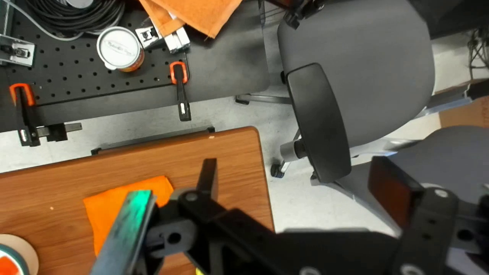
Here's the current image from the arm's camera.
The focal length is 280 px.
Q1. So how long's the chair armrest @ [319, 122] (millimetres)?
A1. 239

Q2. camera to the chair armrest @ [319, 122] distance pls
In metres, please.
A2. 0.551

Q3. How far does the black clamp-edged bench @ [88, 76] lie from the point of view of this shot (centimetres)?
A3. 50.1

